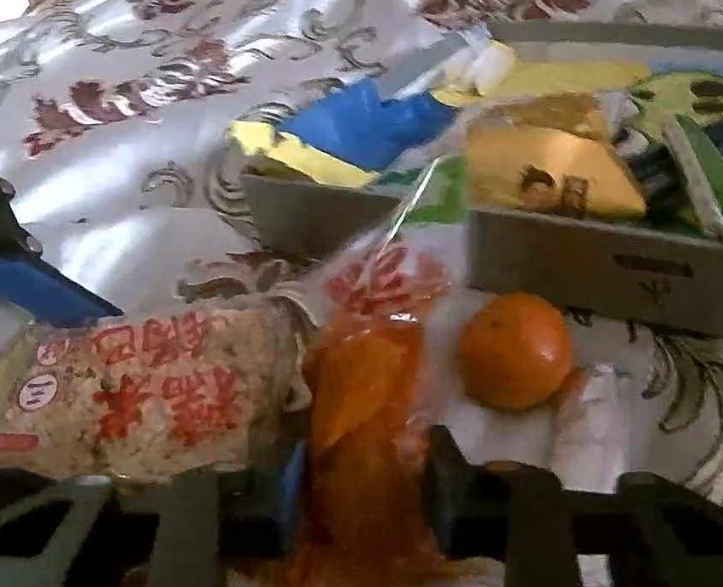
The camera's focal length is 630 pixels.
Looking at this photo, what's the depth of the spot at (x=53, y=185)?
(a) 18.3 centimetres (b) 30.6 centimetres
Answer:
b
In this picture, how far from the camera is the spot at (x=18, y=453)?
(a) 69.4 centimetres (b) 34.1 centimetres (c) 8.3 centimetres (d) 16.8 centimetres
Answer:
d
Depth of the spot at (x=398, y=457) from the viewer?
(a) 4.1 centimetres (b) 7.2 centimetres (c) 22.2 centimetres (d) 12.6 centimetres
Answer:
d
